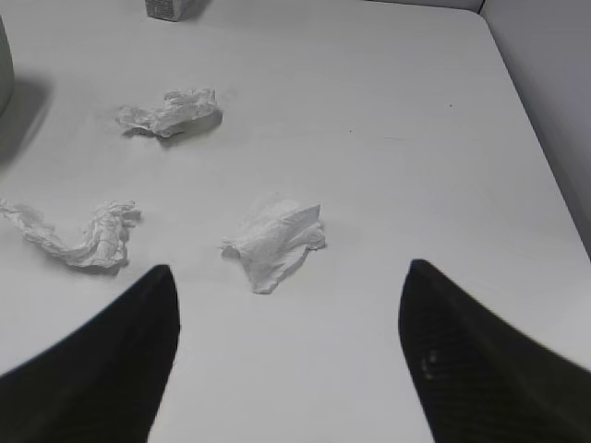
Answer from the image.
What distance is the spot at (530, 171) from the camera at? 0.448 m
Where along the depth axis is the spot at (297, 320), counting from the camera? 0.331 m
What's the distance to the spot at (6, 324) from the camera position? 0.316 m
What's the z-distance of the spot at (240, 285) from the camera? 0.347 m
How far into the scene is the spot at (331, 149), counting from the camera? 0.456 m
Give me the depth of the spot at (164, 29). 0.585 m
